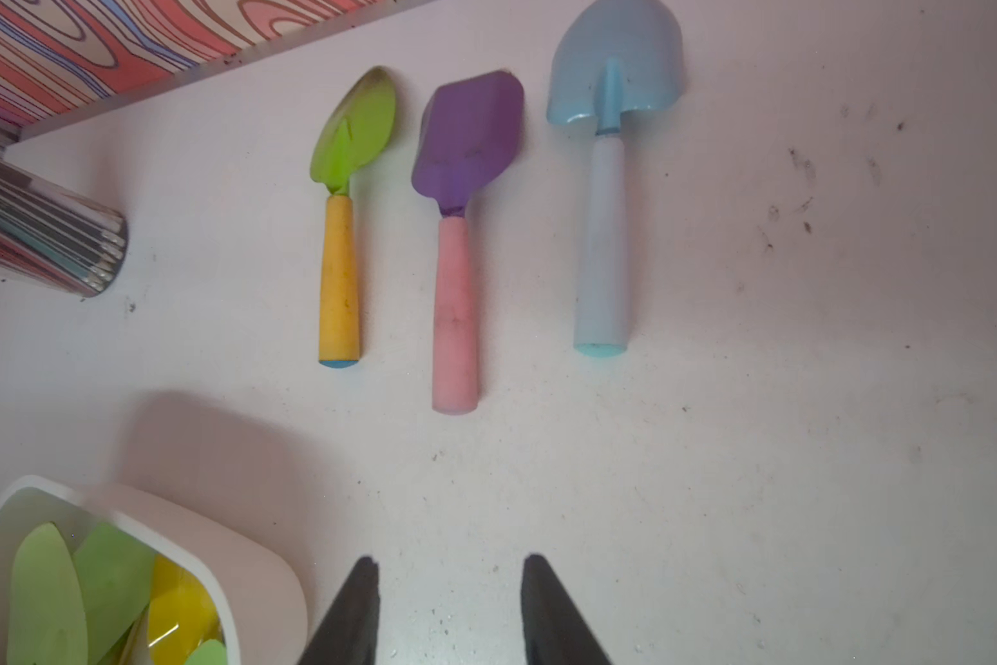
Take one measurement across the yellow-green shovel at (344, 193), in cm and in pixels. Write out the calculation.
Actual span ≈ 19.8 cm
Opposite edges: (320, 363), (361, 77)
Apparent span = √((361 - 320)² + (363 - 77)²) = 289 px
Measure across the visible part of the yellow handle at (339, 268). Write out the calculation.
Actual span ≈ 10.3 cm
Opposite edges: (339, 195), (339, 366)
Apparent span = 366 - 195 = 171 px
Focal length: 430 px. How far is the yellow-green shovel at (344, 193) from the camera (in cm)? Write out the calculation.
Distance from the camera = focal length · actual span / apparent span = 430 · 19.8 / 289 = 29.5 cm
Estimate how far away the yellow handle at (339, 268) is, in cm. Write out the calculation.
Distance from the camera = focal length · actual span / apparent span = 430 · 10.3 / 171 = 25.9 cm
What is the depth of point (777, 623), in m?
0.18
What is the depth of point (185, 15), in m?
0.39
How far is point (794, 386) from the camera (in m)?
0.19
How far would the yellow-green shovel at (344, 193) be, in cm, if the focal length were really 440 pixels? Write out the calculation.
Distance from the camera = focal length · actual span / apparent span = 440 · 19.8 / 289 = 30.1 cm
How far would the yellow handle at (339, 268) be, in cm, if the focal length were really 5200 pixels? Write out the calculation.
Distance from the camera = focal length · actual span / apparent span = 5200 · 10.3 / 171 = 313.2 cm
